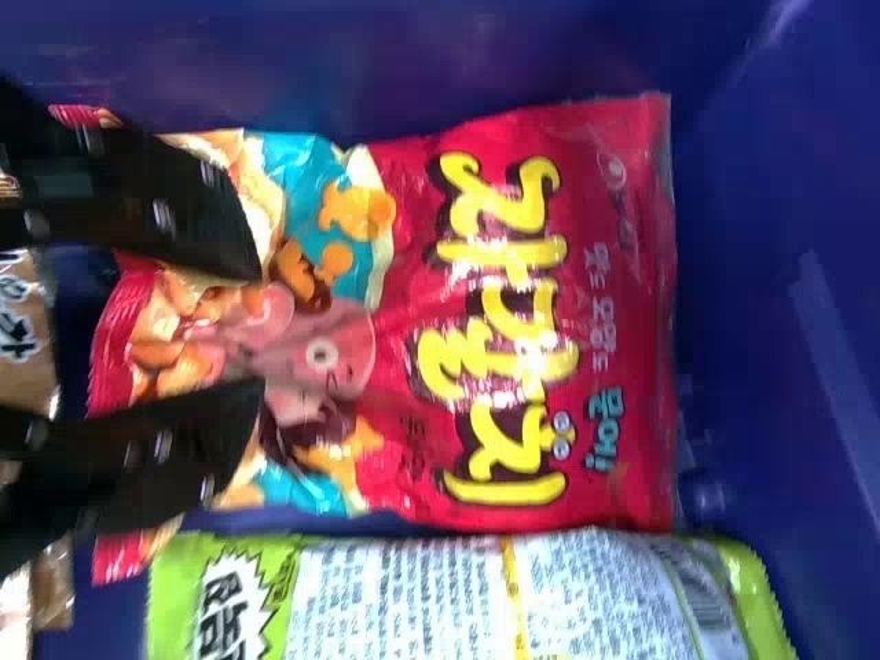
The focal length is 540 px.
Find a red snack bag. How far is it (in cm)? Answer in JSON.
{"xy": [552, 332], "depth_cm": 19.7}
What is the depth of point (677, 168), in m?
0.244
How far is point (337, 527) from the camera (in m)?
0.205
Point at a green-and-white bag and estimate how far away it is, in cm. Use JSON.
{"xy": [469, 600], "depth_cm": 17.8}
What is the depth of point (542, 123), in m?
0.209
